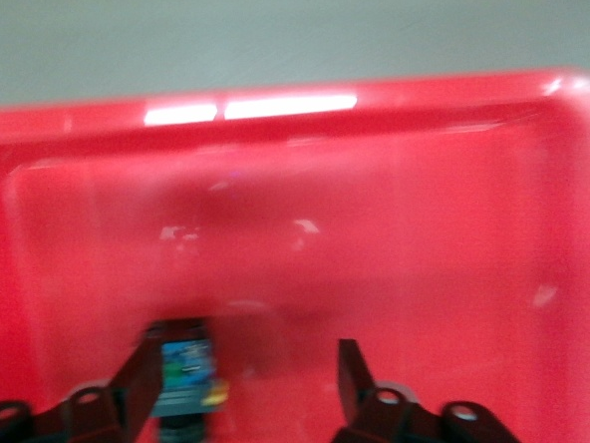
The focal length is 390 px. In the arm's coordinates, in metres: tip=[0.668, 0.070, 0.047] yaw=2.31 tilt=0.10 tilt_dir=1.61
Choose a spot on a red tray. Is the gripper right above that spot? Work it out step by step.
Red tray: pixel (401, 214)
Going straight down, the gripper lands at: (248, 305)
Offset right in the image ≈ 0.087 m
Offset up in the image ≈ 0.048 m
Image right, in the arm's axes = (cos(yaw), sin(yaw)) = (cos(2.31), sin(2.31)) = (-0.674, 0.739)
Image up, in the arm's axes = (-sin(yaw), cos(yaw)) = (-0.739, -0.674)
Move = offset right · image right + offset up · image up = 0.087 · (-0.674, 0.739) + 0.048 · (-0.739, -0.674) = (-0.094, 0.032) m
New position = tip + move = (0.668, 0.070) + (-0.094, 0.032) = (0.574, 0.102) m
Length of the move = √((-0.094)² + 0.032²) = 0.099 m
Lined up (within 0.02 m)? 0.099 ≥ 0.02, so no
